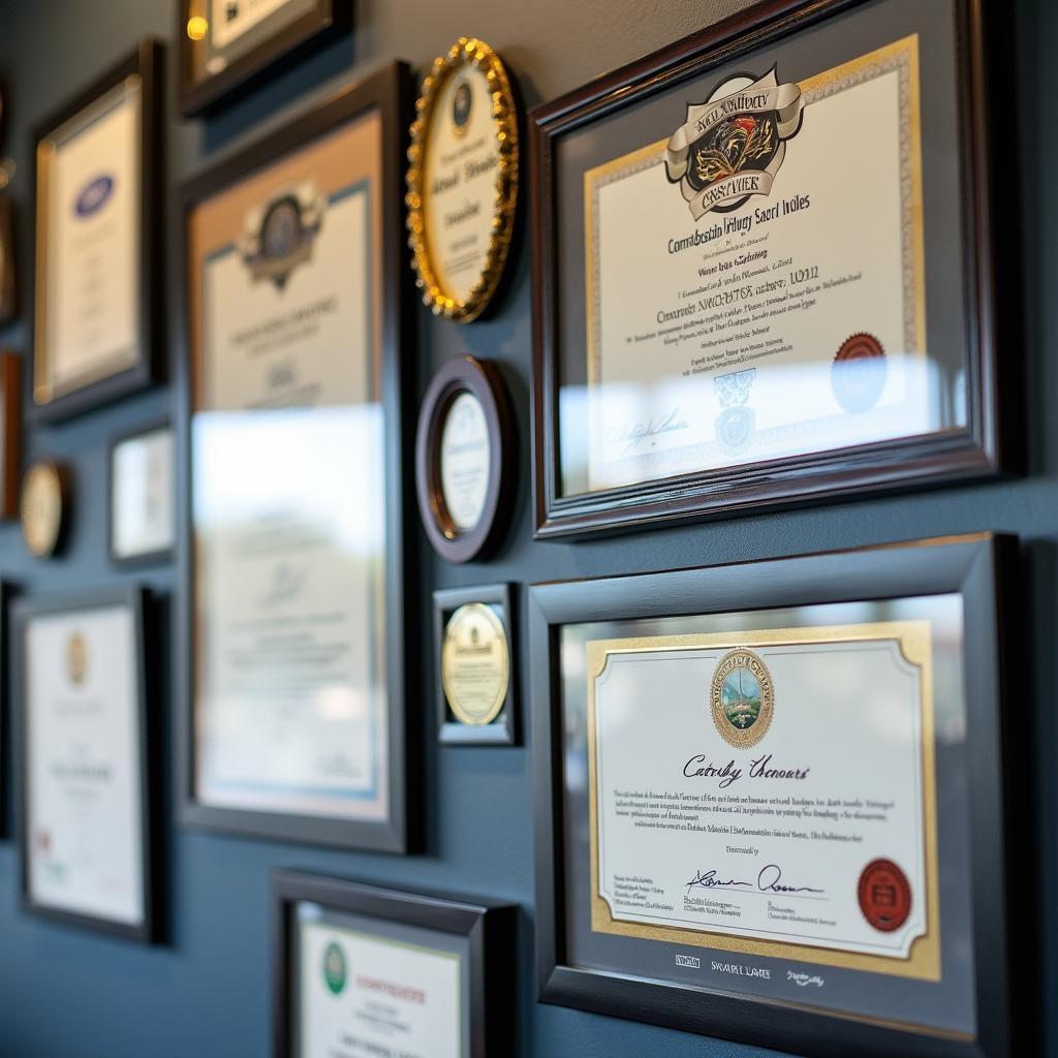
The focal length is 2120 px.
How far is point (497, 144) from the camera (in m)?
1.642
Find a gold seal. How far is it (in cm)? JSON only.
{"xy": [475, 663], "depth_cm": 165.2}
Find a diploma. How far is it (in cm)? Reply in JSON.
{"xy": [769, 794], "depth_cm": 142.1}
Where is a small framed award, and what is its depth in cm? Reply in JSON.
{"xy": [98, 240], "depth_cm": 221.8}
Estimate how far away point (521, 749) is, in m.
1.622
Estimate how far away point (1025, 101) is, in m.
1.334
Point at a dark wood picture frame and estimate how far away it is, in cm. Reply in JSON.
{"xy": [397, 480], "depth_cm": 174.3}
